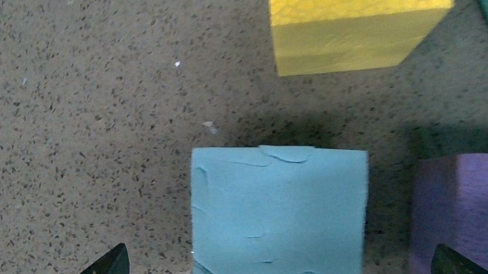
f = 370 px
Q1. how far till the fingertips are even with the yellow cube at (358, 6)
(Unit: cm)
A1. 5.1

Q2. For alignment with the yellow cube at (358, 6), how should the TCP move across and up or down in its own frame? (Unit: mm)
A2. 28 right, 57 up

